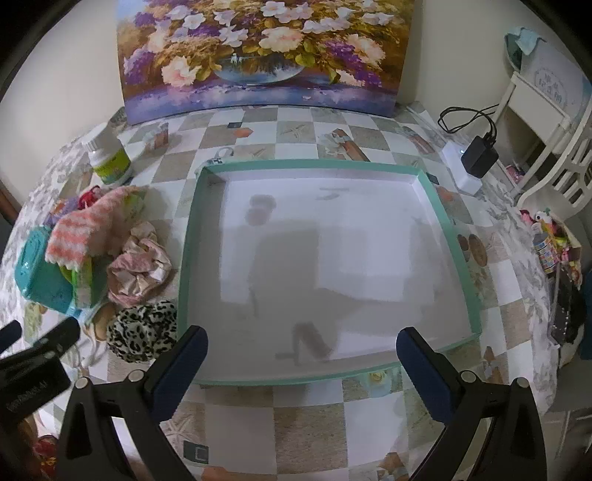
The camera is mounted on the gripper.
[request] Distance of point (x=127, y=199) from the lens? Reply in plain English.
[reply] That's 216 millimeters.
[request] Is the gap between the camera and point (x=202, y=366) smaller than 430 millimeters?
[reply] Yes.
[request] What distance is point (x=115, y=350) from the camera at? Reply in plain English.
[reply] 147 millimeters from the camera.
